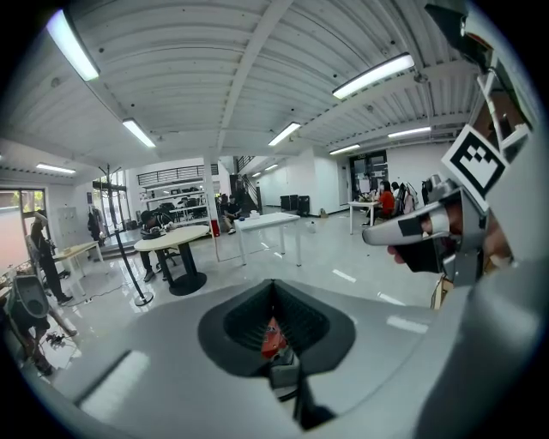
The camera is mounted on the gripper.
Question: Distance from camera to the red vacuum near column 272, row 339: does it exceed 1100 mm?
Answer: No.

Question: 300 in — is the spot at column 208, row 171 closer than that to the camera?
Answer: Yes.

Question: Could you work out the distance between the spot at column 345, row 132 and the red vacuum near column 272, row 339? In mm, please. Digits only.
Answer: 4588

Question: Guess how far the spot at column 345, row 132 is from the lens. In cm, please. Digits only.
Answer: 308.0

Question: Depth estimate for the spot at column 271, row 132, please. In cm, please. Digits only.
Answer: 288.1

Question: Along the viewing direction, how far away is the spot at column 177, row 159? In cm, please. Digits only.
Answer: 310.5

